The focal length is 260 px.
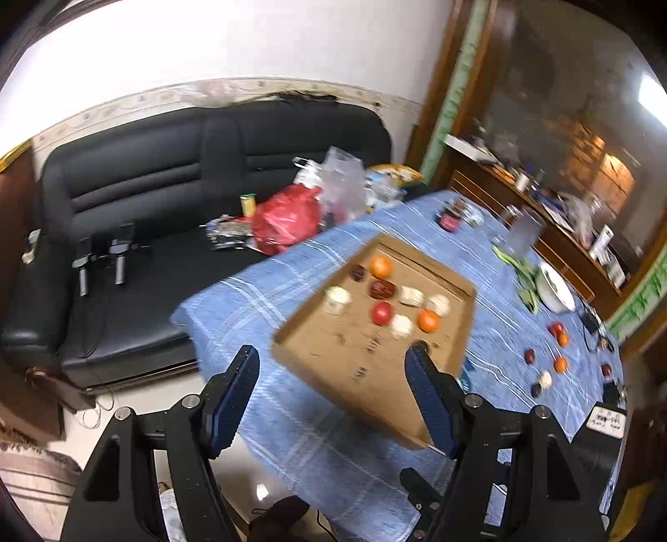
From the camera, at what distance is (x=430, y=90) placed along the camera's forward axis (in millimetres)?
1141

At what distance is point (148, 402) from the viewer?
0.771 m

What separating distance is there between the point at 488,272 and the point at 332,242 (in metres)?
0.367

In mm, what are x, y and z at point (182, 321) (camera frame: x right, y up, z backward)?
(-233, -63, -346)

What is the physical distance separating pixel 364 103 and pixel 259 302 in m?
1.458

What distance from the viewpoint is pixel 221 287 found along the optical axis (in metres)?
0.338

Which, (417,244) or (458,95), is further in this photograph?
(458,95)

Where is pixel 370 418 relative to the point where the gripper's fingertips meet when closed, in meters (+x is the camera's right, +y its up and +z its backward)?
(0.038, -0.102, -0.097)

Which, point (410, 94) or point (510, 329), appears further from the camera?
point (410, 94)

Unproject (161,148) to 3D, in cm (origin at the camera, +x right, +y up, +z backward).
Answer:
(-66.8, 51.5, -73.5)

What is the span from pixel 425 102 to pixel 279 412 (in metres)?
1.681

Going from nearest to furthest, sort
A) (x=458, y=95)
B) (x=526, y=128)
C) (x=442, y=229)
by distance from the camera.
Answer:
(x=442, y=229), (x=526, y=128), (x=458, y=95)

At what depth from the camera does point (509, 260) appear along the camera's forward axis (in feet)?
1.818

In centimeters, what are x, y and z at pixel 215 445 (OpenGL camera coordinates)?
(-3.8, -5.3, -6.4)

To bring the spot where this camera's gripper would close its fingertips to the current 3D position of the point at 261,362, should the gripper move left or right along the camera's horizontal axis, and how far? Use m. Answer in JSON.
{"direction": "left", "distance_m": 0.080}

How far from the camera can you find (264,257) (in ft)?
2.865

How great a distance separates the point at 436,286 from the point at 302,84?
4.076 ft

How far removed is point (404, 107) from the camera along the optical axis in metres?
1.413

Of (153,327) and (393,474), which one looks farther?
(153,327)

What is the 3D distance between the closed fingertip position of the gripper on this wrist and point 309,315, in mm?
199

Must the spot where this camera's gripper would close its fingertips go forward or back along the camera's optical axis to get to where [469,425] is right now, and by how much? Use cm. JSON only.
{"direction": "back", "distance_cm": 6.8}

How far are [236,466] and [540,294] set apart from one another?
109.4 cm

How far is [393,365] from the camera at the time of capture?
306 mm

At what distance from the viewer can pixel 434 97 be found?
3.818ft

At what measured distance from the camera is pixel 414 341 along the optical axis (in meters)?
0.339

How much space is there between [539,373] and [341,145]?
1.241 metres

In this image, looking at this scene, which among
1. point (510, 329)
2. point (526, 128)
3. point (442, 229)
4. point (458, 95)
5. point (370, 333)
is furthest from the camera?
point (458, 95)
